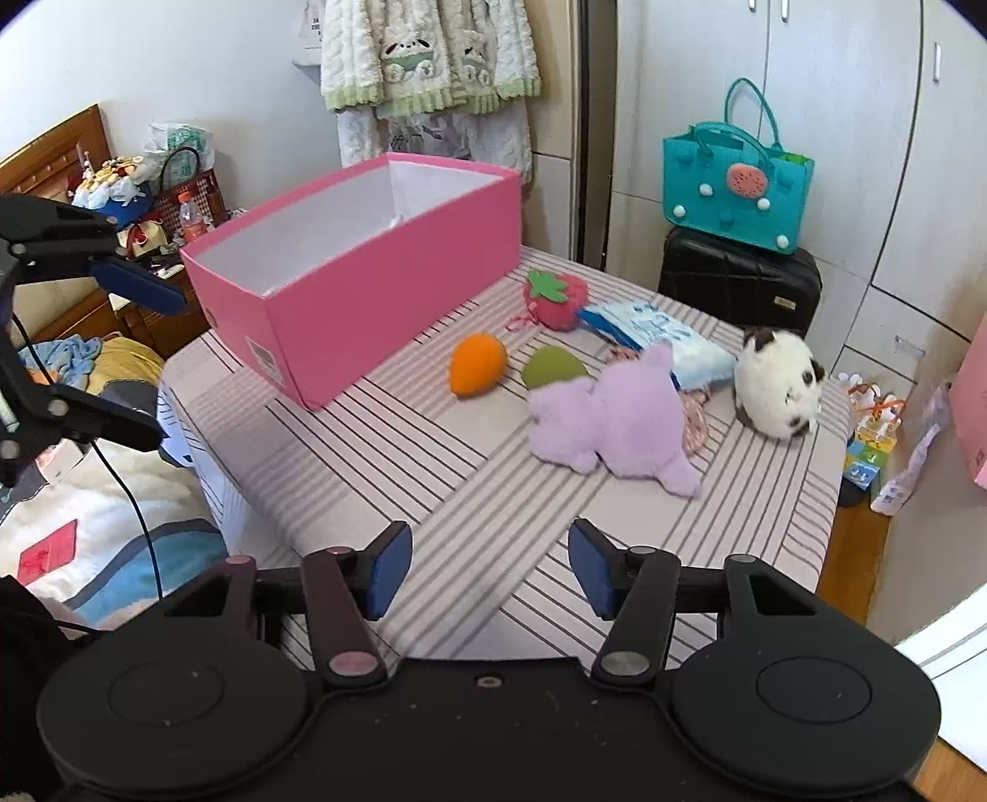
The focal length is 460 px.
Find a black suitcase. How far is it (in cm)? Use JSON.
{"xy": [740, 284], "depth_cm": 76.6}
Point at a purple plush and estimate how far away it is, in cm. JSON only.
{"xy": [610, 420], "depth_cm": 27.1}
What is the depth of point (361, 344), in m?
0.339
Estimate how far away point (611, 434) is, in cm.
27.1
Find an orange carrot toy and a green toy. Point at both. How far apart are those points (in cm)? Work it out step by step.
Orange carrot toy: pixel (475, 364), depth ≈ 31.6 cm
Green toy: pixel (551, 366), depth ≈ 30.2 cm
Offset across the image ≈ 5.1 cm
Depth offset = 31.6 - 30.2 = 1.4 cm
Distance = sqrt(offset across the image^2 + depth offset^2) = sqrt(5.1^2 + 1.4^2) = 5.3 cm
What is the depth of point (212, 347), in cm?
40.3
